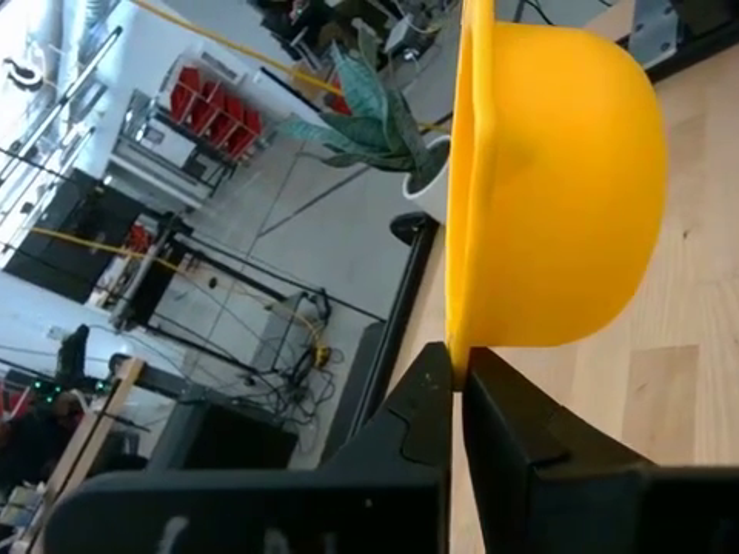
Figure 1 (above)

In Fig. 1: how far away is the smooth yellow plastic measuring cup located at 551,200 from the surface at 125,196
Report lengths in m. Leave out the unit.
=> 3.02
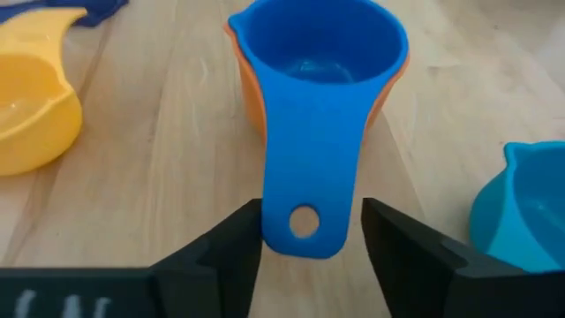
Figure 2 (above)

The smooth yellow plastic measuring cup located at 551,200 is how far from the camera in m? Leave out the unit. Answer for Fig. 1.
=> 0.09
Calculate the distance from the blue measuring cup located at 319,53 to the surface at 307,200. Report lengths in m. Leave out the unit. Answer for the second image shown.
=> 0.11
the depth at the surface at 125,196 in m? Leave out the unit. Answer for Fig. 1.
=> 2.77
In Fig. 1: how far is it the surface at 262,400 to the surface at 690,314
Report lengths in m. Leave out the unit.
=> 2.84
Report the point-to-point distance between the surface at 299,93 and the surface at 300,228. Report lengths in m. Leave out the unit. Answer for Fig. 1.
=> 1.70
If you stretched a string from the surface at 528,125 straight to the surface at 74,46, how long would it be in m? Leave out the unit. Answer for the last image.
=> 0.31
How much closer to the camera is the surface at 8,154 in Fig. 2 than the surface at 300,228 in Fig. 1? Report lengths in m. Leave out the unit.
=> 4.37
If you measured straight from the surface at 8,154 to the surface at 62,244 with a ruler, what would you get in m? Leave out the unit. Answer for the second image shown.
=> 0.05
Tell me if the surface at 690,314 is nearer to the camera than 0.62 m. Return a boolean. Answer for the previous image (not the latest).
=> true
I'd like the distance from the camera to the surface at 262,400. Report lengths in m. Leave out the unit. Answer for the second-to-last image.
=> 2.95
